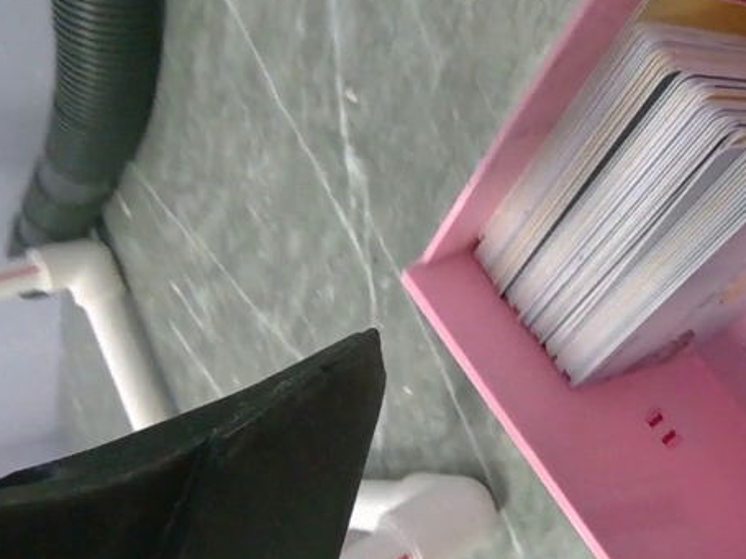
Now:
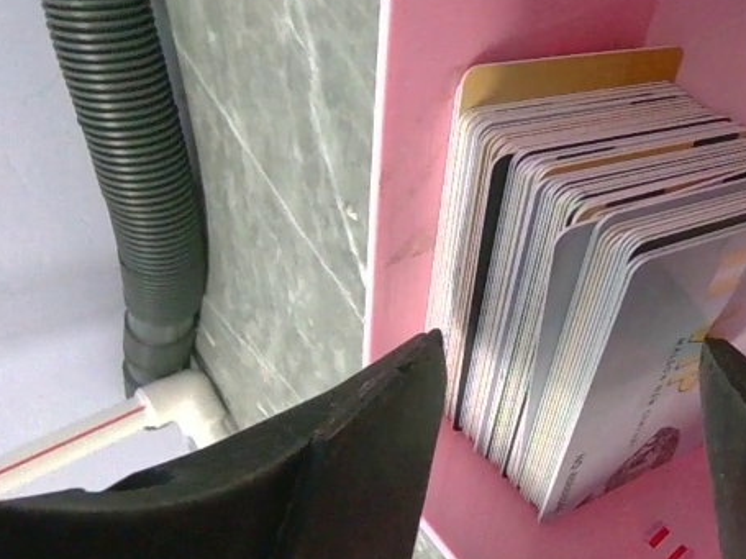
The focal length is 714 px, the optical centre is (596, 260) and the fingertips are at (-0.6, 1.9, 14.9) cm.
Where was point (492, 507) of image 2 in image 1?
[528, 367]
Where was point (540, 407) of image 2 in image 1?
[613, 291]
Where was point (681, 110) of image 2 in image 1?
out of view
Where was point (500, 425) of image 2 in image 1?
[557, 302]
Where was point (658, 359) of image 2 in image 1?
[729, 270]
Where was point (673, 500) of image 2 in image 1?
[670, 393]
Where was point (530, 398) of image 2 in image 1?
[606, 281]
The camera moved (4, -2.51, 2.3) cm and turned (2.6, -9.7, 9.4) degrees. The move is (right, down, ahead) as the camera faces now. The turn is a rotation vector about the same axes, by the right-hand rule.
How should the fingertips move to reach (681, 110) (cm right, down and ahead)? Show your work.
Match in image 1: out of view, so can't triangulate
Estimated depth ≈ 15.4 cm
Right of the camera = (x - centre x) * depth / focal length = (681 - 596) * 15.4 / 714 = 1.8 cm
Down from the camera = (y - centre y) * depth / focal length = (110 - 260) * 15.4 / 714 = -3.2 cm
Offset = (right, down, depth) - fingertips = (1.8, -3.2, 15.4) - (-0.6, 1.9, 14.9) = (2.4, -5.1, 0.5) cm
Is that point where the fingertips would close? no
